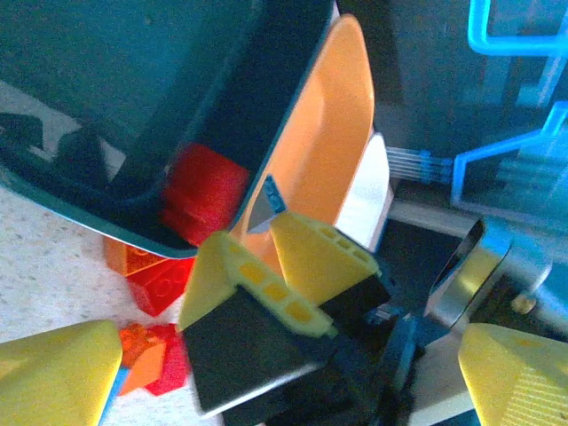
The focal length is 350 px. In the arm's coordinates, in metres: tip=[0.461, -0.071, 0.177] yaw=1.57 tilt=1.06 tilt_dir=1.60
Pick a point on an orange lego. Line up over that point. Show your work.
Orange lego: pixel (143, 346)
Going straight down, the gripper lands at: (2, 211)
Gap right in the image ≈ 0.039 m
Gap up in the image ≈ -0.112 m
Image right, in the arm's axes = (cos(yaw), sin(yaw)) = (cos(1.57), sin(1.57)) = (0.001, 1.000)
Image up, in the arm's axes = (-sin(yaw), cos(yaw)) = (-1.000, 0.001)
Move = gap right · image right + gap up · image up = 0.039 · (0.001, 1.000) + (-0.112) · (-1.000, 0.001) = (0.112, 0.039) m
New position = tip + move = (0.461, -0.071) + (0.112, 0.039) = (0.573, -0.032) m
Distance to move = √(0.112² + 0.039²) = 0.119 m
Lined up to begin with (within 0.02 m)? 0.119 ≥ 0.02, so no
